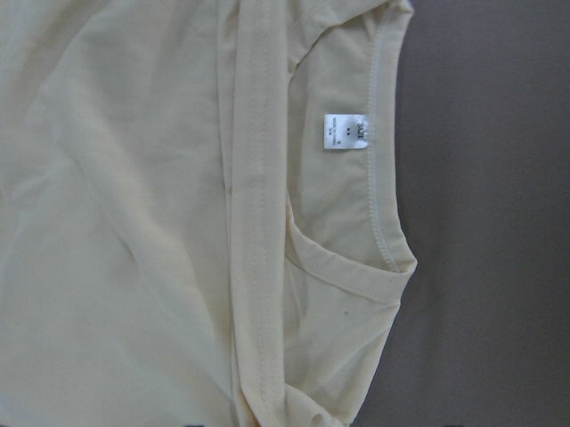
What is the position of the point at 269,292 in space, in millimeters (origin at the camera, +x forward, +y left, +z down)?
(238, 10, 46)

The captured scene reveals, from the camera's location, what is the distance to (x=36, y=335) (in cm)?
25.6

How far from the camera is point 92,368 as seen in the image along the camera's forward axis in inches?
9.83

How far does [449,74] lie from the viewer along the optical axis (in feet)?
0.792

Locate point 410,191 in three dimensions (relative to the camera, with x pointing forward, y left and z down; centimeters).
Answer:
(24.3, -7.3, -1.2)

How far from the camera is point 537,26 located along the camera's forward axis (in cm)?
23.7

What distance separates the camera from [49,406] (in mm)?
248

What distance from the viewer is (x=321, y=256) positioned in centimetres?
24.5

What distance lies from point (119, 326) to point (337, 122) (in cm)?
18.1

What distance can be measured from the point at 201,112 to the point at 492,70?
17.4 centimetres

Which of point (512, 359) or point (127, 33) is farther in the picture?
point (127, 33)

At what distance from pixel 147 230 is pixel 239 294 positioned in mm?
71

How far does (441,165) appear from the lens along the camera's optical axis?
242 mm

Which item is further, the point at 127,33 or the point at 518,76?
the point at 127,33

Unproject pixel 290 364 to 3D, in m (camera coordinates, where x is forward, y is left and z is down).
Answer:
(0.248, -0.003, 0.092)

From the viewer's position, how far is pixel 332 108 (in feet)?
0.810

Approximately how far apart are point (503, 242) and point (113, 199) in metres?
0.238

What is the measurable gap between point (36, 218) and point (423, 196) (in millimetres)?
245

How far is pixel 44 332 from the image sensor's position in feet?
0.841

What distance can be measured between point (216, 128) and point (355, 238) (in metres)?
0.109
